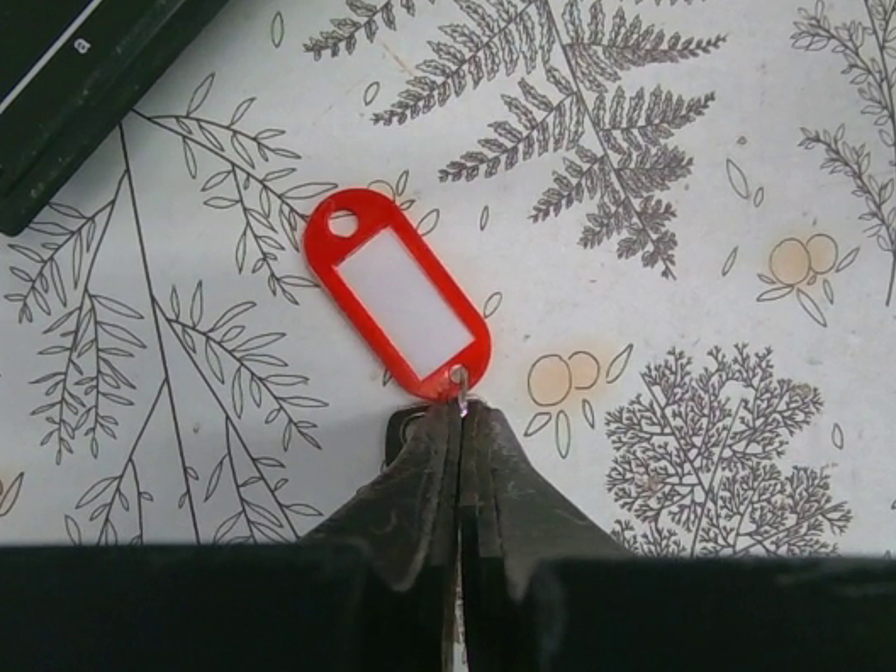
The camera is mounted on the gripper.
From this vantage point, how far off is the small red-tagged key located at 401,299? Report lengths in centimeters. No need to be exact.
The camera sees the small red-tagged key located at 401,299 at a depth of 15 centimeters.
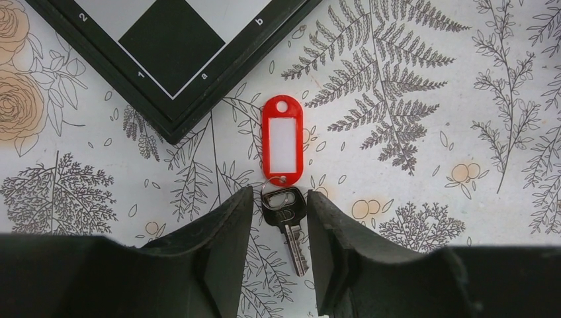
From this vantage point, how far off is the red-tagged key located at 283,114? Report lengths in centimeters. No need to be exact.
The camera sees the red-tagged key located at 283,114 at a depth of 15 centimeters.
